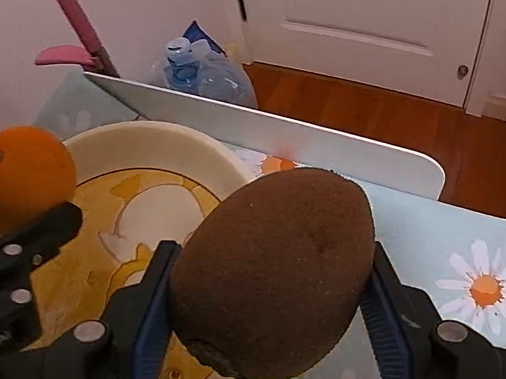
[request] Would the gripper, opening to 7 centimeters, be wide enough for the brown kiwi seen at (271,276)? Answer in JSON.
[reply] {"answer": true}
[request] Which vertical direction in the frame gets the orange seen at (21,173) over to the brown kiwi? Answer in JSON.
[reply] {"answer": "down"}
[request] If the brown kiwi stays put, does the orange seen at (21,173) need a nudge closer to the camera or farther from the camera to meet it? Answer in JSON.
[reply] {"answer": "closer"}
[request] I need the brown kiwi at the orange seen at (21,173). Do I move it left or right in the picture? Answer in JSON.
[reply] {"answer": "left"}
